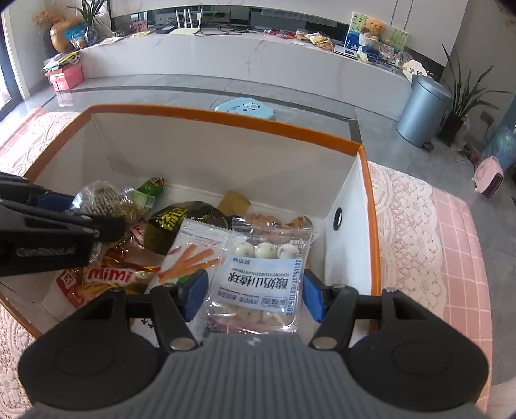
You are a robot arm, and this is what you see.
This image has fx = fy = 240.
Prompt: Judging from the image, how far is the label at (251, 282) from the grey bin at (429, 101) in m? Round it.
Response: 1.38 metres

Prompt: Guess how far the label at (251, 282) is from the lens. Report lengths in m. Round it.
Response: 0.13 metres

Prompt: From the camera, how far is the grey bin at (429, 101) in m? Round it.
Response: 0.93 metres

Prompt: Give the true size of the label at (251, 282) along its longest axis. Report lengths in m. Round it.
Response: 0.05 metres

